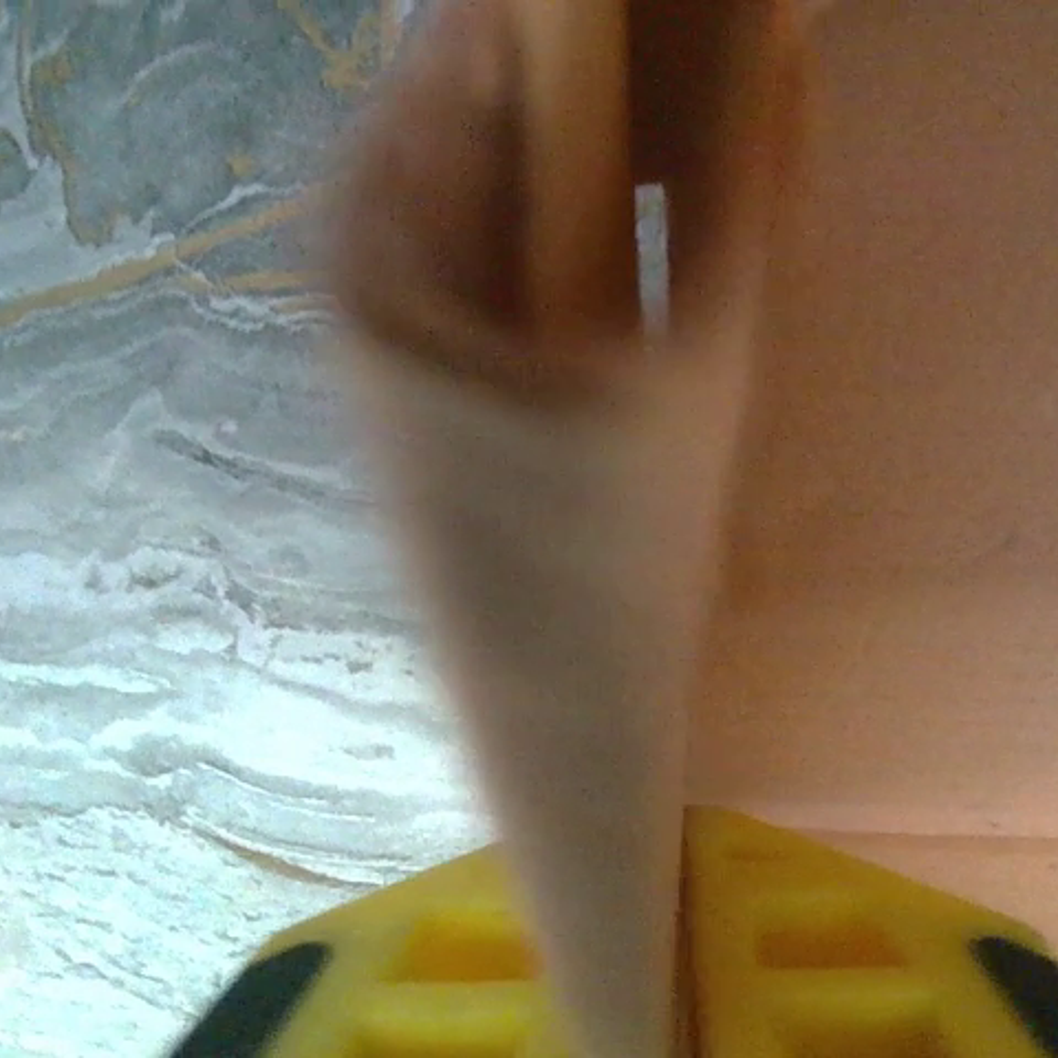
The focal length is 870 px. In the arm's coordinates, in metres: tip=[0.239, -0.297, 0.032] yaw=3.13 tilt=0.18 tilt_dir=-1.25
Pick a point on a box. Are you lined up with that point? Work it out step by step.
Box: pixel (563, 664)
Going straight down, the gripper lands at: (653, 803)
Gap right in the picture ≈ -0.010 m
Gap up in the picture ≈ 0.018 m
Picture right, in the arm's axes = (cos(yaw), sin(yaw)) = (cos(3.13), sin(3.13)) = (-1.000, 0.012)
Picture up, in the arm's axes = (-sin(yaw), cos(yaw)) = (-0.012, -1.000)
Move = gap right · picture right + gap up · picture up = -0.010 · (-1.000, 0.012) + 0.018 · (-0.012, -1.000) = (0.010, -0.018) m
Target = tip + move = (0.239, -0.297) + (0.010, -0.018) = (0.249, -0.315) m
Length of the move = √(0.010² + (-0.018)²) = 0.021 m
Lined up (within 0.02 m)? 0.021 ≥ 0.02, so no
